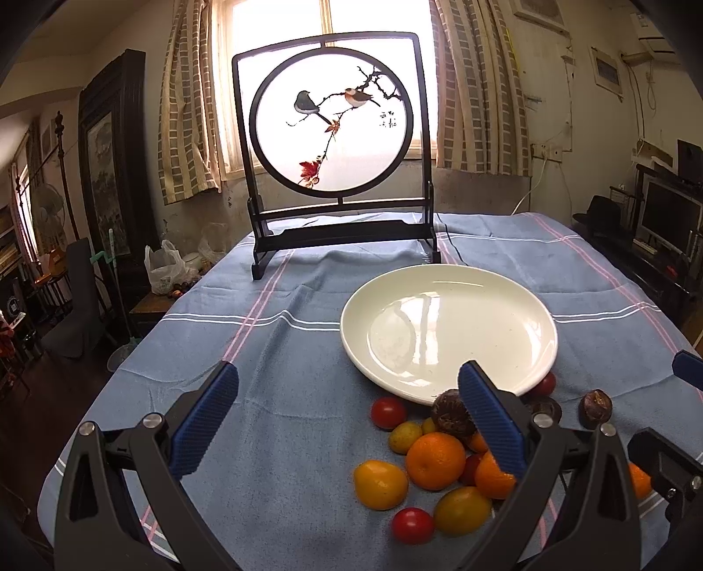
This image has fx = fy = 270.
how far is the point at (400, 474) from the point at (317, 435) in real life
8.6 centimeters
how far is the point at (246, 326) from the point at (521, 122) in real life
116.5 centimeters
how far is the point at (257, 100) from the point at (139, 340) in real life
158.7 centimeters
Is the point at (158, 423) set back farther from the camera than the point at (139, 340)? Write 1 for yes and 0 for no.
0
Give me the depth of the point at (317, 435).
21.1 centimeters
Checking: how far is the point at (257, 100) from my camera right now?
38.1 centimeters
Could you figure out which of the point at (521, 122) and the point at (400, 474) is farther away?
the point at (521, 122)
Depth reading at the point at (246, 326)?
35.9 centimeters
